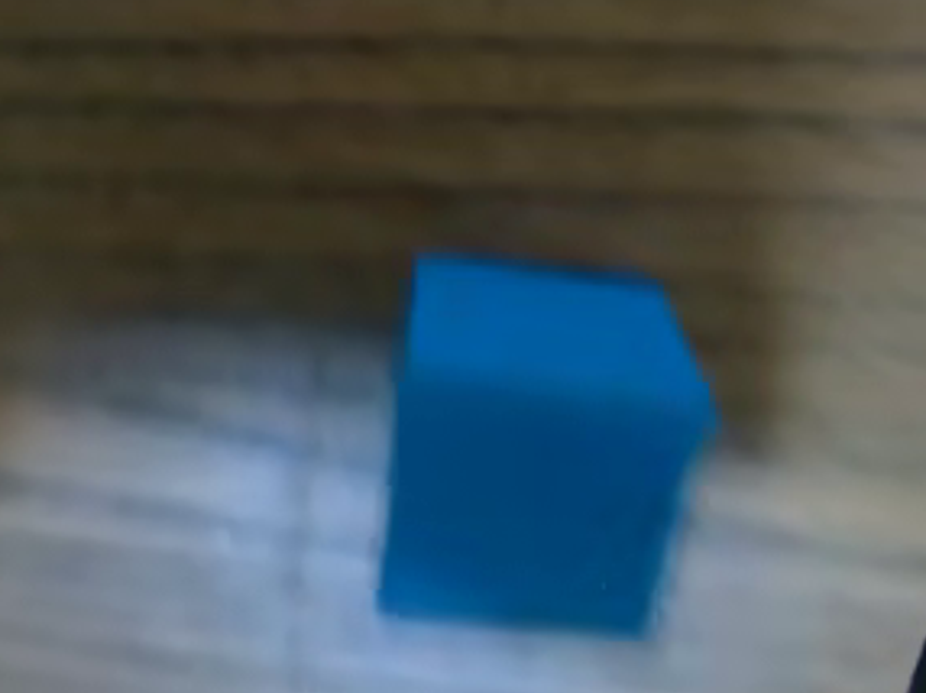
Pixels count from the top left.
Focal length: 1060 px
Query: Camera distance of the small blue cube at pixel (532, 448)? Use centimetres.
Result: 9 cm
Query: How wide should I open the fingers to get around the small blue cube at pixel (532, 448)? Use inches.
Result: 1 in
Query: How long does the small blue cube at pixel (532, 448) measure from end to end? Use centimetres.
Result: 4 cm
